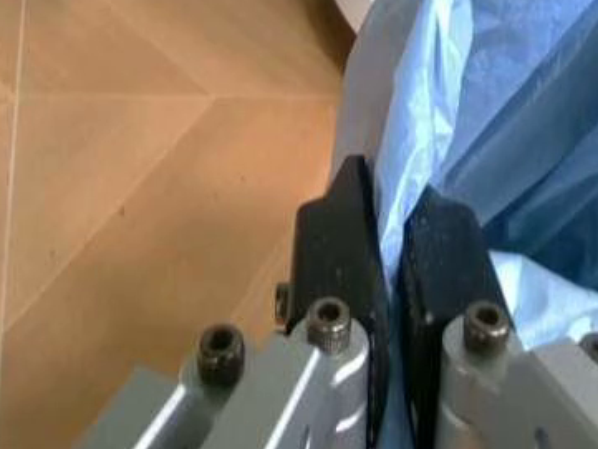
**Tell me if point (48, 378) is farther away than point (14, 80).
A: No
B: Yes**
A: No

**Tell me the distance from the viewpoint to point (67, 171).
A: 1.145 m
B: 0.525 m**
B: 0.525 m

**Estimate the camera's range to point (247, 259).
A: 0.531 m
B: 4.277 m
C: 2.134 m
D: 1.064 m**
A: 0.531 m

**I need the actual distance from point (48, 378) to point (48, 290), not the on-screen one.
A: 0.246 m
B: 0.121 m
C: 0.501 m
D: 0.059 m**
D: 0.059 m

**Could you figure out which of point (260, 168) and point (53, 370) is farther away?
A: point (53, 370)
B: point (260, 168)**
B: point (260, 168)

**Find the distance between point (48, 290) and the camera.
A: 0.472 m
B: 1.010 m**
A: 0.472 m

